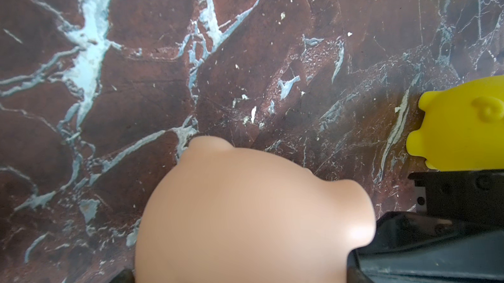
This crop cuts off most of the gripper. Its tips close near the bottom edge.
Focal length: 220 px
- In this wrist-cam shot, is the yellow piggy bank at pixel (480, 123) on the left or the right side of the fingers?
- Right
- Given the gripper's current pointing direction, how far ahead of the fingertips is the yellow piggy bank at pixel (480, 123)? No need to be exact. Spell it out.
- One hundred nineteen millimetres
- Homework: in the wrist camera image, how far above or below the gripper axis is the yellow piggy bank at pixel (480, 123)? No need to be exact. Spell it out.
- Up twenty-five millimetres
